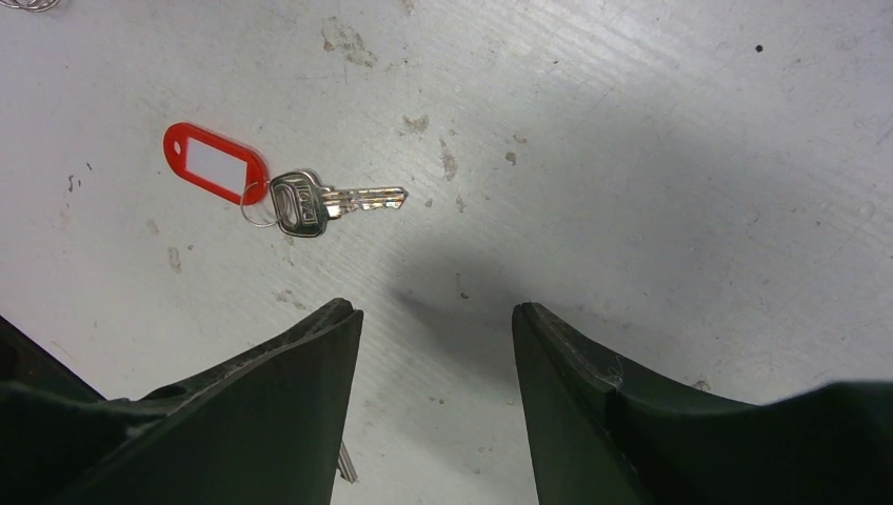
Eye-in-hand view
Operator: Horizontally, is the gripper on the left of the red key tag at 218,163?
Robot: no
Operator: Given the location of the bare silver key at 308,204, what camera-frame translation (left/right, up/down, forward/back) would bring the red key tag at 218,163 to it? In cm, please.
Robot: 3.7 cm to the right, then 1.7 cm down, then 0.7 cm back
